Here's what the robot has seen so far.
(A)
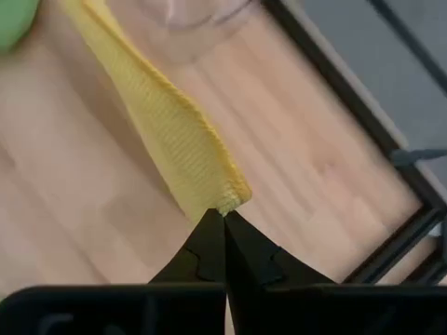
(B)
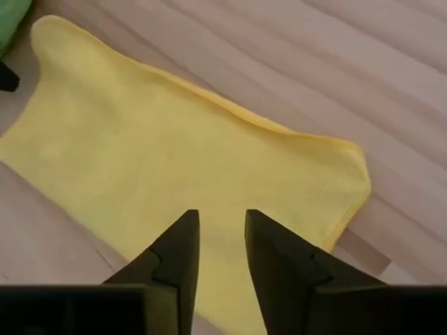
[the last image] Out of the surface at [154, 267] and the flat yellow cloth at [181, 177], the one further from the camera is the flat yellow cloth at [181, 177].
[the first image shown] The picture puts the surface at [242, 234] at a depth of 0.084 m.
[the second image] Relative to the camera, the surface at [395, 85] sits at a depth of 0.212 m.
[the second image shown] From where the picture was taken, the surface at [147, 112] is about 0.254 m away.
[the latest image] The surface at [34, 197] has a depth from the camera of 0.268 m.
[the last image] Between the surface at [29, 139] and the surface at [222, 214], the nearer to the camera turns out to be the surface at [222, 214].
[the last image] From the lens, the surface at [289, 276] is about 0.070 m away.
